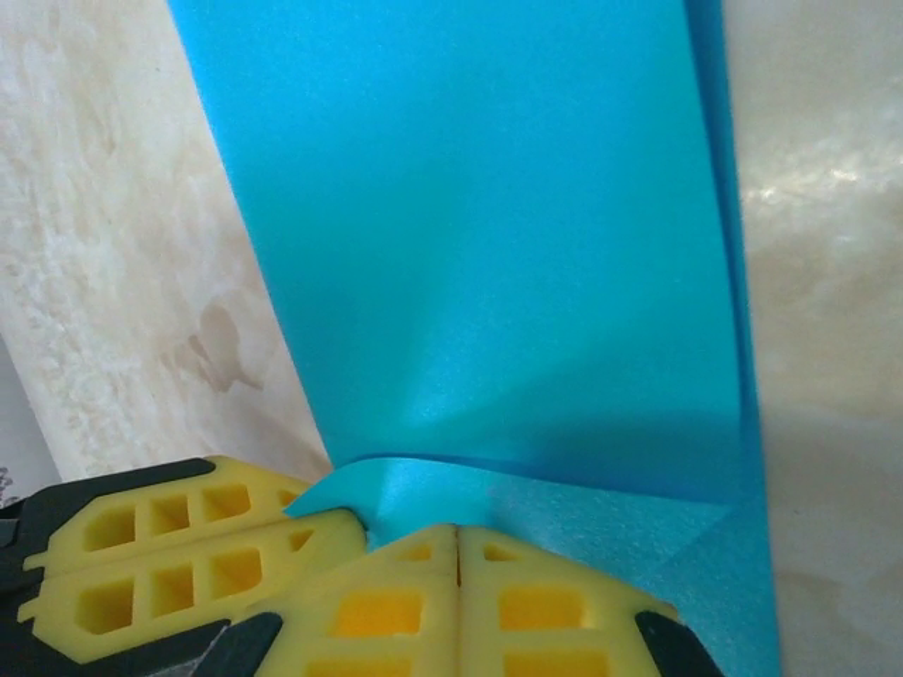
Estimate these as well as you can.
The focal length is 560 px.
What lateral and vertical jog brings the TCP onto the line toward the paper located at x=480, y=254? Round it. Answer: Right: 0 centimeters, up: 5 centimeters.
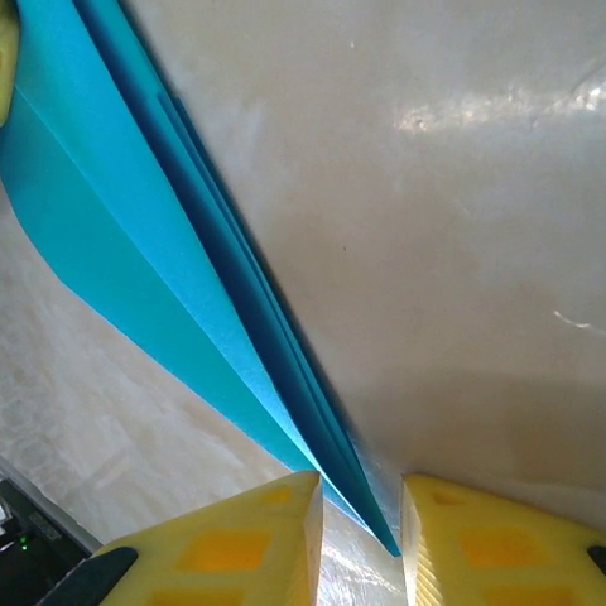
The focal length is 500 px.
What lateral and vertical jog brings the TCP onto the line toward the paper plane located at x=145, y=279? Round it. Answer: Left: 5 centimeters, up: 3 centimeters.
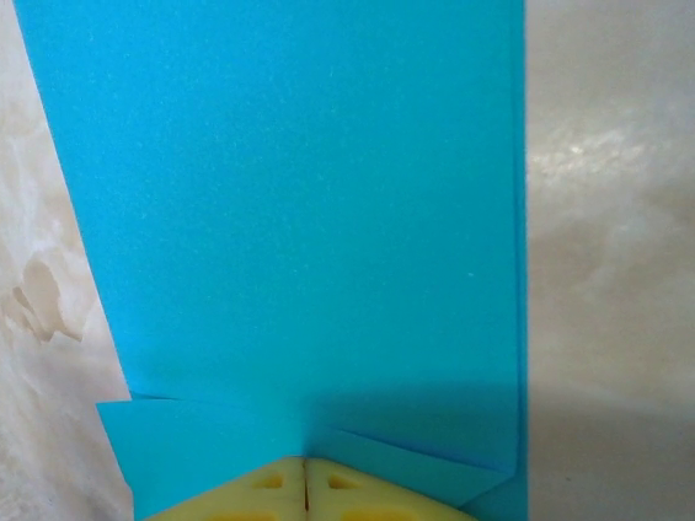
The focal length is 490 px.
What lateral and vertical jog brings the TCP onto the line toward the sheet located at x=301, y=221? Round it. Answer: Left: 0 centimeters, up: 5 centimeters.
